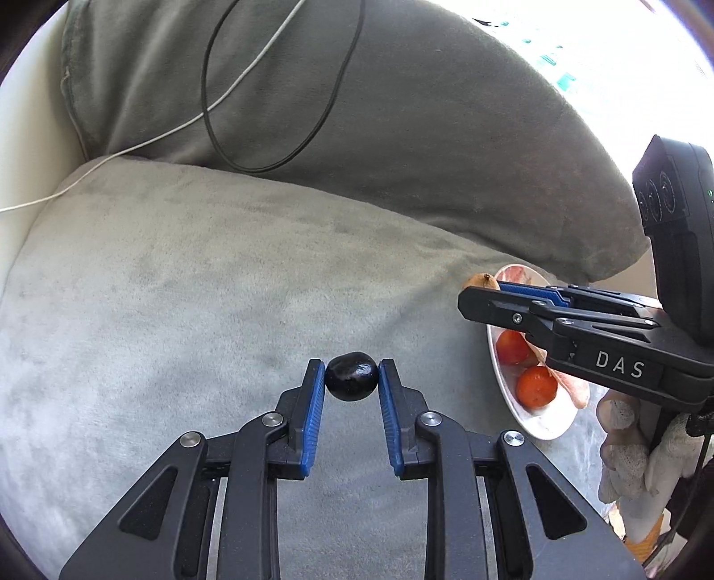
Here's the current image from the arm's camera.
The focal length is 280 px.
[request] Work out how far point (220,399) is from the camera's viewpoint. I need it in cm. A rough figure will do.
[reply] 14
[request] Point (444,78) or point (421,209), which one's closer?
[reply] point (444,78)
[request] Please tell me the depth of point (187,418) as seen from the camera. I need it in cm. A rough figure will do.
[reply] 13
